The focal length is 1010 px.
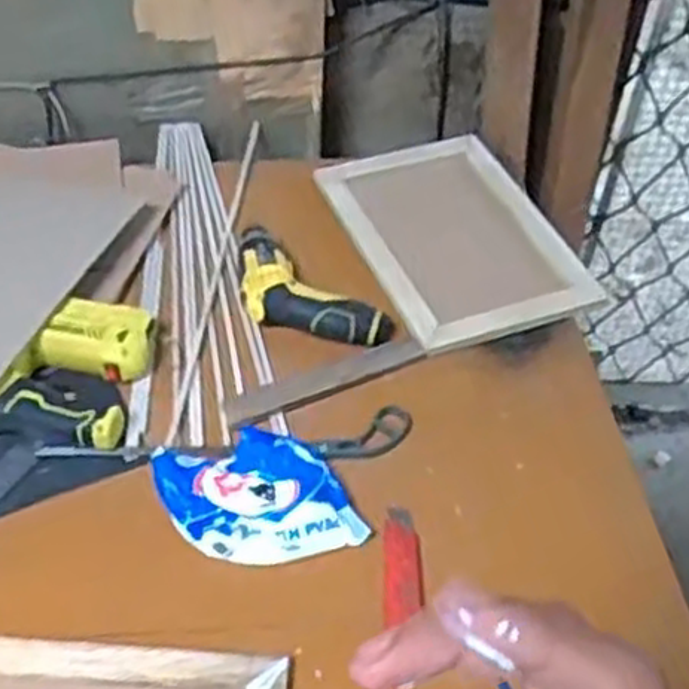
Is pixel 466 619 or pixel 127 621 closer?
pixel 466 619

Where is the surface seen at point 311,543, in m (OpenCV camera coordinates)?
(-0.026, 0.161, 0.806)

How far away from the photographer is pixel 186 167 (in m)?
1.14

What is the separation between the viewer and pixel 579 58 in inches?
46.68

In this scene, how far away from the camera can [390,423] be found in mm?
912

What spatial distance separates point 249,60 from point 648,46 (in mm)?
591

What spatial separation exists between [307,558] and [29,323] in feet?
1.25

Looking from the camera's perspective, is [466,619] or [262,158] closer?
[466,619]

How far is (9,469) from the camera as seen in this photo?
870mm

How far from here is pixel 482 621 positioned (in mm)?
218

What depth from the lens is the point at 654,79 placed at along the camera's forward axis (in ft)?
4.79

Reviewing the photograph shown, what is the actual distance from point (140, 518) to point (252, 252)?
311 mm

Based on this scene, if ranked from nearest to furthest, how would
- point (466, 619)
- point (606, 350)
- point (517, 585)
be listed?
1. point (466, 619)
2. point (517, 585)
3. point (606, 350)

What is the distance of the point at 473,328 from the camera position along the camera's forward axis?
1.00m

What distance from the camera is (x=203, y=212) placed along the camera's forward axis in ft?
3.59

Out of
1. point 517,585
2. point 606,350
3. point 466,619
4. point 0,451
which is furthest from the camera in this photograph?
point 606,350

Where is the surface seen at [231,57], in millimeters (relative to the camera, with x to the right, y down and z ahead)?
(-129, -326, 1152)

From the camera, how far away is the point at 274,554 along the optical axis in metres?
0.80

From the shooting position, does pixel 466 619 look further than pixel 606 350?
No

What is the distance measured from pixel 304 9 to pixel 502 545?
2.093ft

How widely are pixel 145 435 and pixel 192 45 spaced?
1.610 feet

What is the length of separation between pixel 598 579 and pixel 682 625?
0.07 meters

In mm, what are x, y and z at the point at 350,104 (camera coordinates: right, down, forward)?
(7, -308, 1309)
